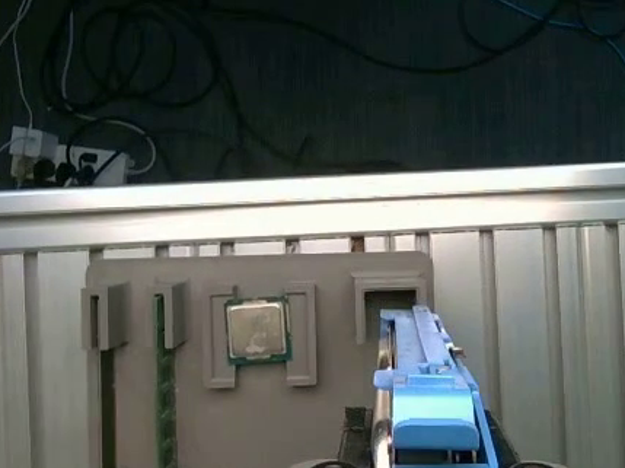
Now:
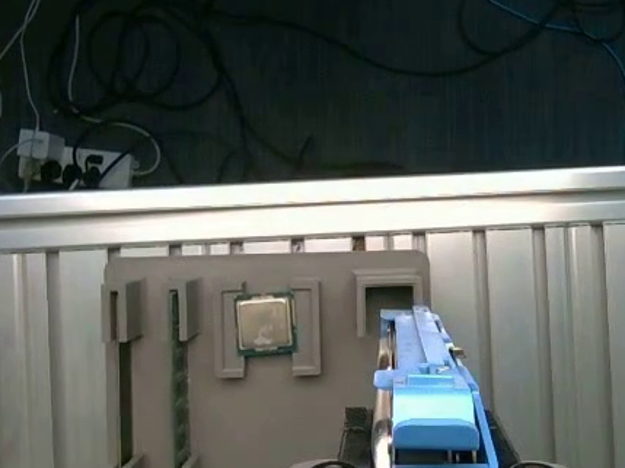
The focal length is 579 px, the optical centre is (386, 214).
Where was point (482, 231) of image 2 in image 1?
[490, 231]
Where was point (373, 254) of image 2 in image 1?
[373, 255]
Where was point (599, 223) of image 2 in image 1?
[614, 223]
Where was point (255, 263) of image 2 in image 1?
[247, 265]
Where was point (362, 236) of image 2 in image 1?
[361, 237]
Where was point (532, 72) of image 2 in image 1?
[535, 69]
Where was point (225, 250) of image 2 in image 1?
[215, 251]
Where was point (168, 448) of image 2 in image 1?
[153, 463]
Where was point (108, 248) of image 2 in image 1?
[90, 249]
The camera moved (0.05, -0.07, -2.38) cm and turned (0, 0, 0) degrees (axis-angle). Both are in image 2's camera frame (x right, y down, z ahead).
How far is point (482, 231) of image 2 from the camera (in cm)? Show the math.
Match in image 1: (490, 231)
Lens distortion: small
Corrected for the turn = (490, 231) rotated by (0, 0, 0) degrees = (490, 231)
Shift in x = 490 − 482 = 8 px, too small to triangulate
Depth ≈ 38.5 cm
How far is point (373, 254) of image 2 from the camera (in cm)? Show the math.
Match in image 1: (373, 255)
Lens distortion: small
Corrected for the turn = (373, 255) rotated by (0, 0, 0) degrees = (373, 255)
Shift in y = 255 − 254 = 1 px, too small to triangulate
Depth ≈ 37.2 cm
